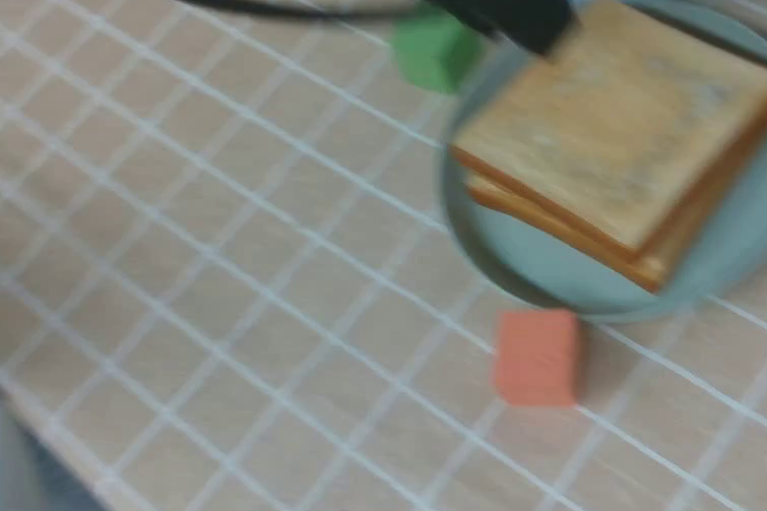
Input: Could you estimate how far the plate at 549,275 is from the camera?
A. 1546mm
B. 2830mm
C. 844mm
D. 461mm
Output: D.
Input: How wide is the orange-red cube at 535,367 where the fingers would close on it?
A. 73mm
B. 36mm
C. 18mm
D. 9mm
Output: B.
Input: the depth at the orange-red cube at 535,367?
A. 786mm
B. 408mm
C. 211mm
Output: B.
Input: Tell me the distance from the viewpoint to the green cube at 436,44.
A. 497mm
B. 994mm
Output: A.
